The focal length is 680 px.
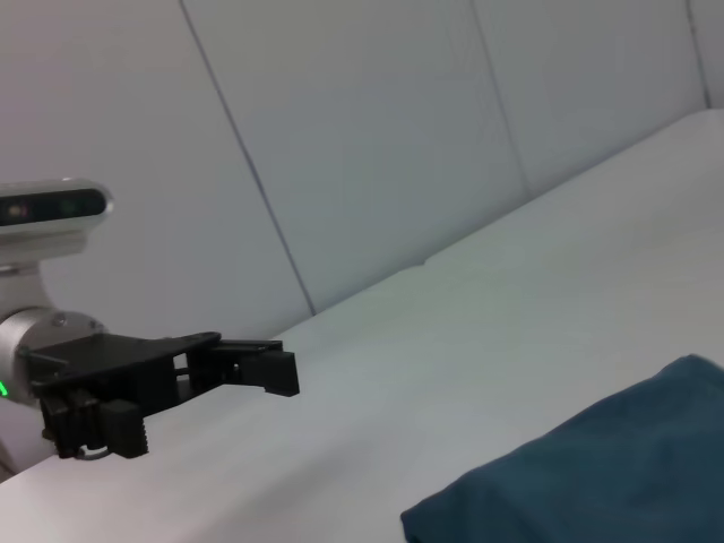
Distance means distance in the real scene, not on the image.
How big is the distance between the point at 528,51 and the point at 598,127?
177 mm

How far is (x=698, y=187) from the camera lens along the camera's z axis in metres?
0.82

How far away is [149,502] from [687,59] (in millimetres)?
1023

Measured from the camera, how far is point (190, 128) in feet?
2.64

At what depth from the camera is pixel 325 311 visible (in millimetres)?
903

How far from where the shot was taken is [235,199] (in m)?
0.84

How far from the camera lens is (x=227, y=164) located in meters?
0.83

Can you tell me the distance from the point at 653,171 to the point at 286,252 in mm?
506

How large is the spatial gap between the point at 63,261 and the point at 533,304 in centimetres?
51.4

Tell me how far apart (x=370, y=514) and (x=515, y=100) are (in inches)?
27.58

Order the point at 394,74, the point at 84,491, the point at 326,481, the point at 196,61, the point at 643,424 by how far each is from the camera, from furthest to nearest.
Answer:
1. the point at 394,74
2. the point at 196,61
3. the point at 84,491
4. the point at 326,481
5. the point at 643,424

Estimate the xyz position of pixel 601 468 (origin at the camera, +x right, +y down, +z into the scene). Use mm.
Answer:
(143, 119, 424)

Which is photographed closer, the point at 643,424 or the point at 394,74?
the point at 643,424

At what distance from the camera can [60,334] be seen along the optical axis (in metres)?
0.43

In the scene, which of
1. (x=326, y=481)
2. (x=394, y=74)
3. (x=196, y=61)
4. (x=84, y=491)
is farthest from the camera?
(x=394, y=74)

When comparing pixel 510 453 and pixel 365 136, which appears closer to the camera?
pixel 510 453

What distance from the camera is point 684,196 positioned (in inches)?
31.72

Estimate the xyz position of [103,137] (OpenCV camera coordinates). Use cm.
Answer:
(-29.4, -15.2, 76.6)

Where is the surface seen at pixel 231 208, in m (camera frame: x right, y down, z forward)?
(-0.168, -0.081, 0.843)

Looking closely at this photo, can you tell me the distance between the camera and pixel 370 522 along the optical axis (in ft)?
1.50

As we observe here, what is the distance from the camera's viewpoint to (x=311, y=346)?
0.80 metres

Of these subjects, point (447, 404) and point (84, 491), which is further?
point (84, 491)

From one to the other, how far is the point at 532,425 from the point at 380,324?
1.031 feet
